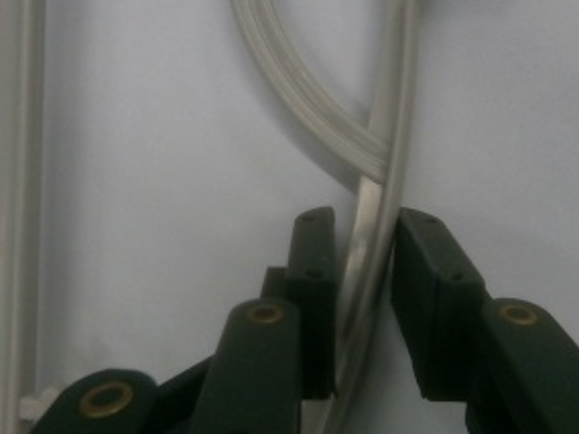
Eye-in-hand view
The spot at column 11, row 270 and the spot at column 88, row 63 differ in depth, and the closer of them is the spot at column 11, row 270.
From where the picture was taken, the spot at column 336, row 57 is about 113 mm away.
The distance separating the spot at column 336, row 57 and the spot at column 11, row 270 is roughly 90 mm.
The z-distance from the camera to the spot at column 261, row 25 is 91 mm.
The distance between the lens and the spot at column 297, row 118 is 89 mm.
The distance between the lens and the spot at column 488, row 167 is 105 mm.
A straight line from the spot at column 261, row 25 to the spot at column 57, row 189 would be 71 mm long.
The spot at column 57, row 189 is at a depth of 121 mm.
